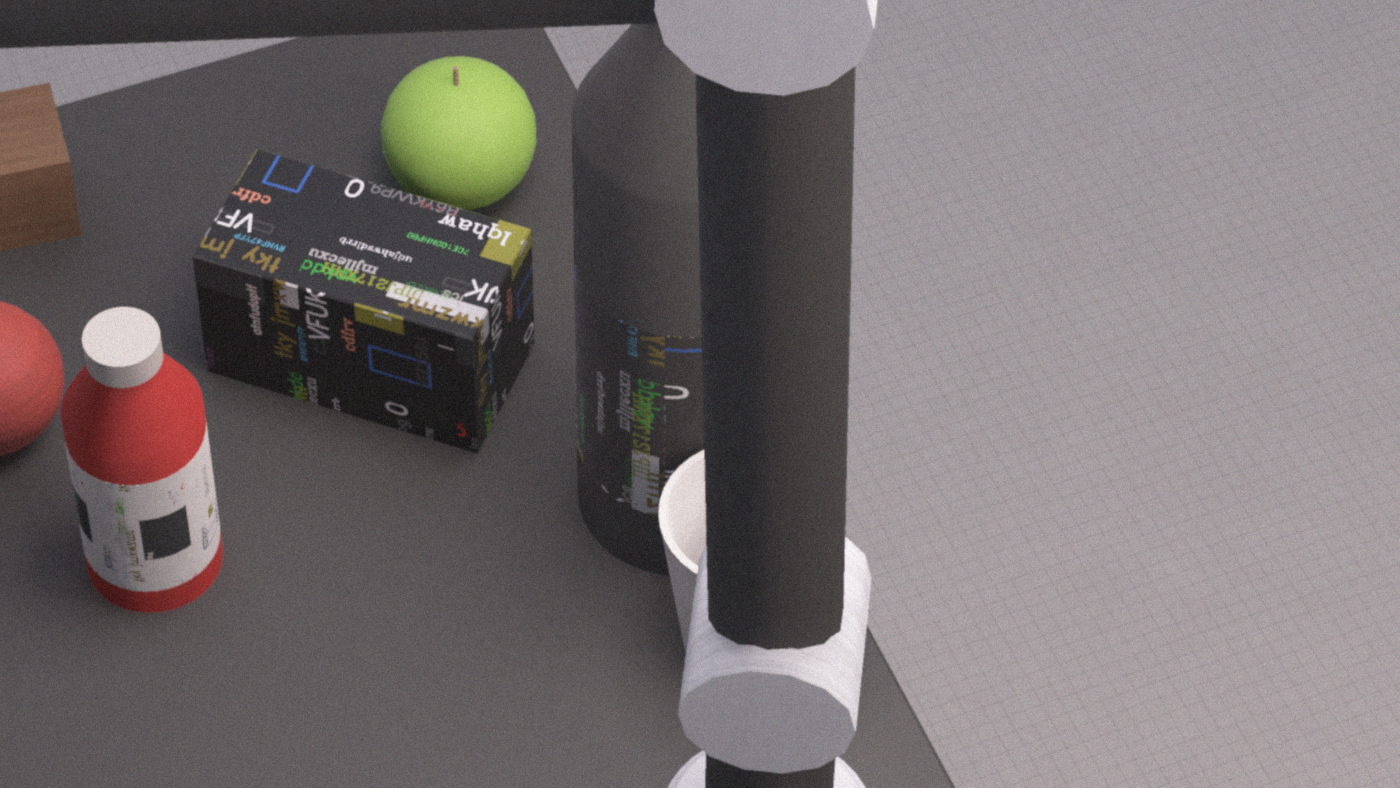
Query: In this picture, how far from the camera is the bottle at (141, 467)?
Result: The camera is 159 centimetres from the bottle at (141, 467).
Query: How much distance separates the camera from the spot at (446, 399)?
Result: Approximately 169 centimetres.
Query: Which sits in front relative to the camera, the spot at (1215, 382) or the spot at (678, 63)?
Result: Closer: the spot at (678, 63)
